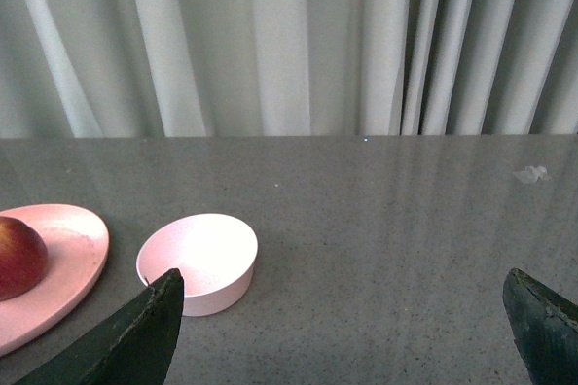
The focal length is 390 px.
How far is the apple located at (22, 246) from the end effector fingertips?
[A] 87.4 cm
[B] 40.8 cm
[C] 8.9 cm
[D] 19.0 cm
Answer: B
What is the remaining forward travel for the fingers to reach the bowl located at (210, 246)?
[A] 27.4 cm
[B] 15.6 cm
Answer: A
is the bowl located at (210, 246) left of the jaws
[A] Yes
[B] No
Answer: A
